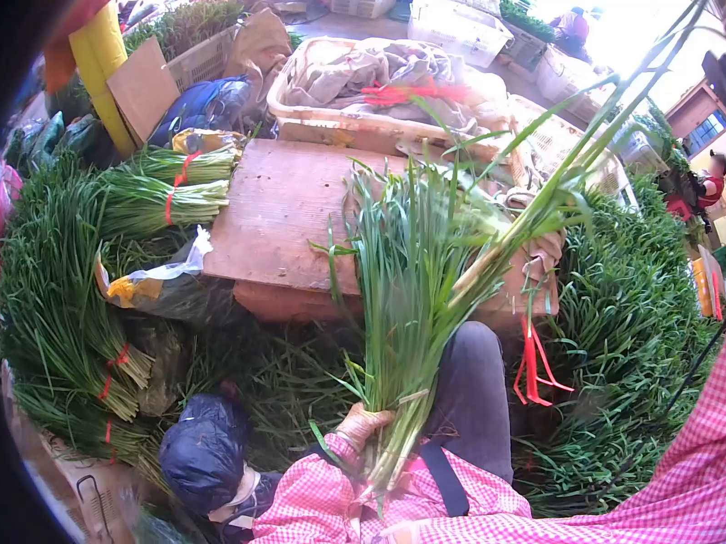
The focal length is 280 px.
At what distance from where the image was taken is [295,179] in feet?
1.765

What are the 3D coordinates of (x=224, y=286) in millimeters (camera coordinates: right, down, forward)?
(-319, 32, 580)

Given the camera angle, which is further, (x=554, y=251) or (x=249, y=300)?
(x=554, y=251)

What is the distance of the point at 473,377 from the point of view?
0.374m

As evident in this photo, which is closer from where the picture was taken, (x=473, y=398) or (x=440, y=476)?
(x=440, y=476)

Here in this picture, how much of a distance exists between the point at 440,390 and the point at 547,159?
1.131m

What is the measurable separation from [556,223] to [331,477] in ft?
1.340

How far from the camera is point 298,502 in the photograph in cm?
25.8

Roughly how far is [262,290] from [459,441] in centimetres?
40.6

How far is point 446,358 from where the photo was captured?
40.9 cm

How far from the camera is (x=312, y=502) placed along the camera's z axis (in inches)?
10.42

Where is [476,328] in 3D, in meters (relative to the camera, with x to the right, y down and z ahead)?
(0.179, 0.091, 0.414)

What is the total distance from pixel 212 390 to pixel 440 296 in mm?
604

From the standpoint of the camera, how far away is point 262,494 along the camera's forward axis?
0.273m

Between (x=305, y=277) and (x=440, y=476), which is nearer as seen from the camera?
(x=440, y=476)

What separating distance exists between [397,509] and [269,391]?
1.178 feet

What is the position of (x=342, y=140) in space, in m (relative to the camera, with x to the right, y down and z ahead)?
(-0.056, -0.309, 0.610)

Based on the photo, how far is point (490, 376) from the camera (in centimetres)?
36.8

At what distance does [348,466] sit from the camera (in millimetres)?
344

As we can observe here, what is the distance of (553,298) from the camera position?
0.524m

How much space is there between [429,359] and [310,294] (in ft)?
0.731
